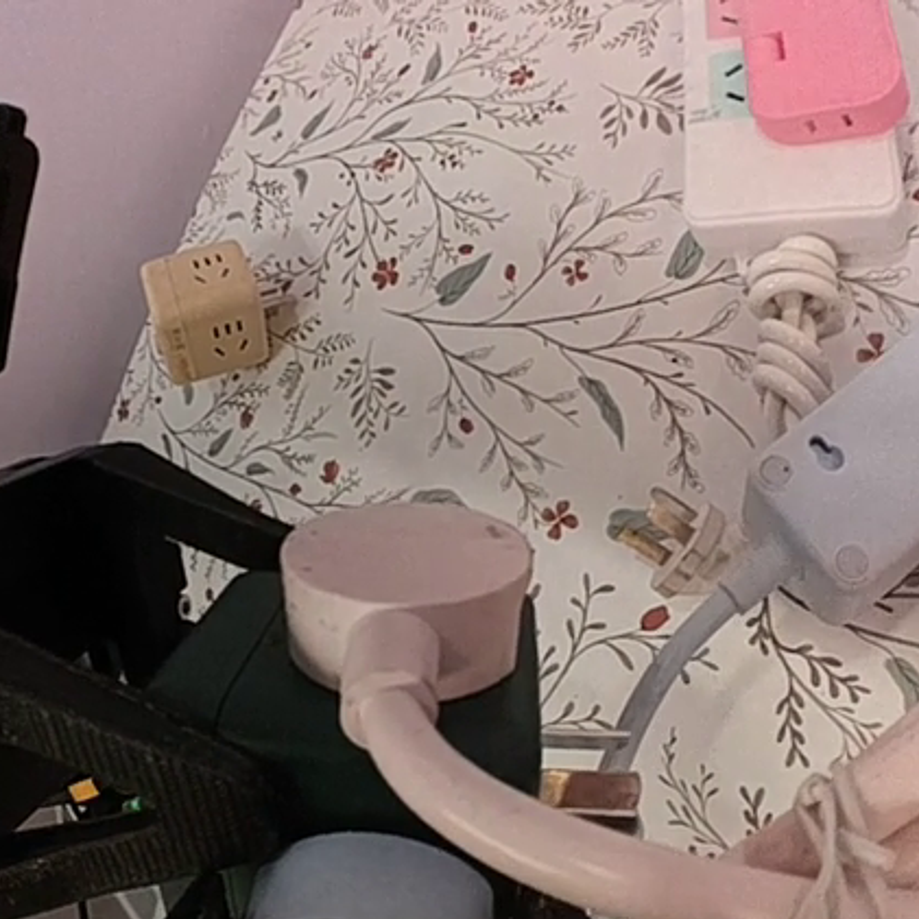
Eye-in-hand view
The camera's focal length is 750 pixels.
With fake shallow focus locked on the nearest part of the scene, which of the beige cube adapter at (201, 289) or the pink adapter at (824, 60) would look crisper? the pink adapter
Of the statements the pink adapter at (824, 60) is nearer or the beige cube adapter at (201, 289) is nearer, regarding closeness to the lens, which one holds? the pink adapter is nearer
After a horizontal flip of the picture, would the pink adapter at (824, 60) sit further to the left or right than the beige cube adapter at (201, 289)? left
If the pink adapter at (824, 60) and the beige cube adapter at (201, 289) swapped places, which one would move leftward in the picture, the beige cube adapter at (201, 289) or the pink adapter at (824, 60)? the pink adapter
